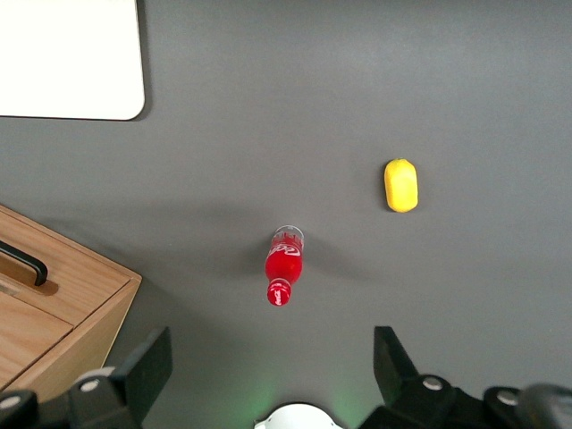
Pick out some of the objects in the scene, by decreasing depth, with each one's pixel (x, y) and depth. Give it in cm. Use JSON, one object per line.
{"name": "white rectangular board", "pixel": [79, 59], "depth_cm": 51.4}
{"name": "yellow block", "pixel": [400, 179], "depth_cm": 50.0}
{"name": "red soda bottle", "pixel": [284, 261], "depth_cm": 45.7}
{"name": "wooden drawer cabinet", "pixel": [54, 332], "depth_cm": 43.2}

